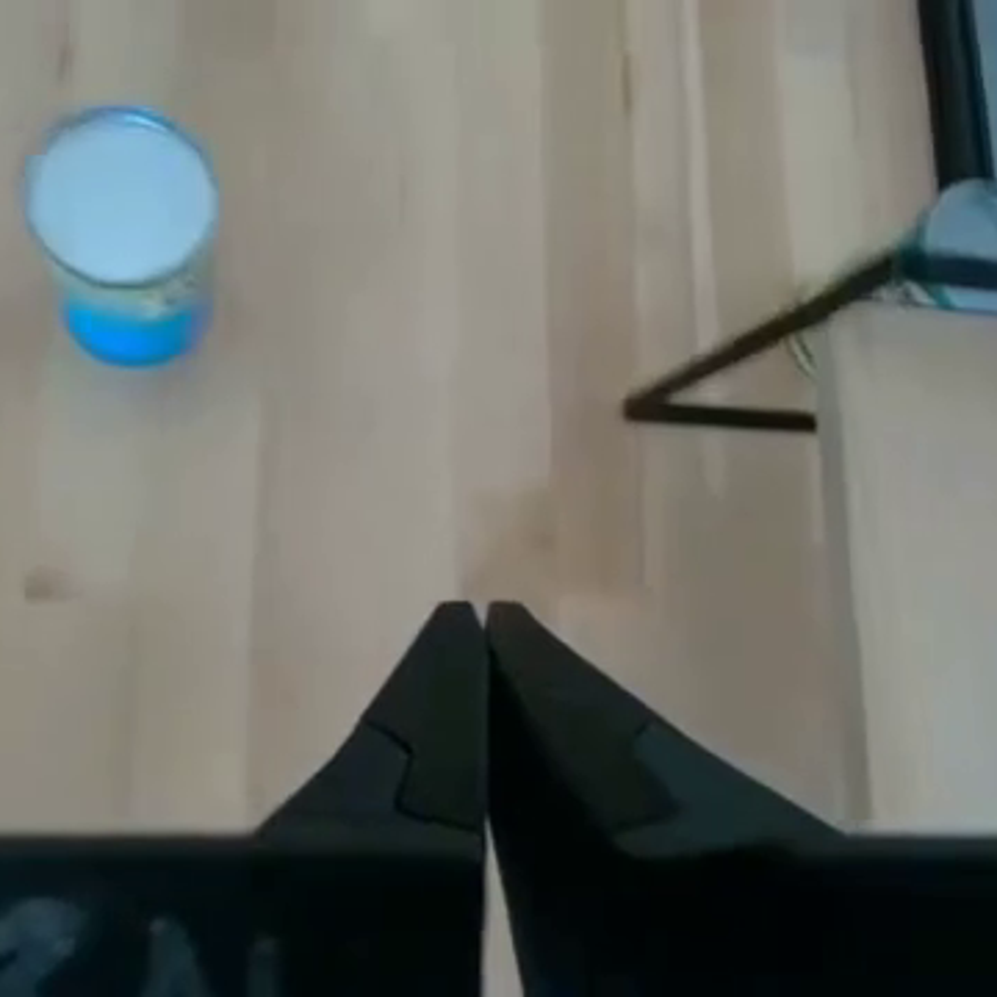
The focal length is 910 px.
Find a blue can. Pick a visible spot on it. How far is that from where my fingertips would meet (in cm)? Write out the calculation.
Where the fingertips would meet: at (469, 648), depth ≈ 10.9 cm
Blue can: at (123, 234), depth ≈ 32.0 cm
Forward = object depth - fingertip depth = 32.0 - 10.9 = 21.1 cm
Right of the fingertips ≈ -10.2 cm
Down from the fingertips ≈ -11.1 cm
Distance = √(forward² + right² + down²) = √(21.1² + (-10.2)² + (-11.1)²) = 25.9 cm
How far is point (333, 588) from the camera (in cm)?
40.6
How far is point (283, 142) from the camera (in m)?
0.439
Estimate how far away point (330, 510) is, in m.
0.412
